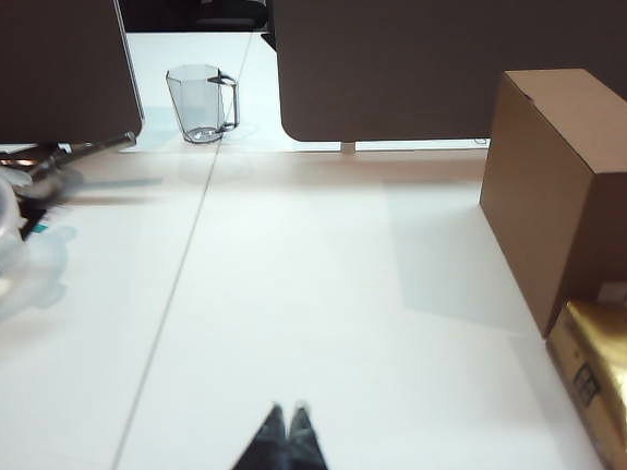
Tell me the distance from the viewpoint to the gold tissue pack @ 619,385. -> approximately 13.6 in
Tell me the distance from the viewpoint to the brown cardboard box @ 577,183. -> approximately 14.9 in
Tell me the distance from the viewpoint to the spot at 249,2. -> approximately 125.3 in
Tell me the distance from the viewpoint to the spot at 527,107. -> approximately 18.8 in
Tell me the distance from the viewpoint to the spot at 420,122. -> approximately 28.9 in
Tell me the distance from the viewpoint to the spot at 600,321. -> approximately 15.3 in
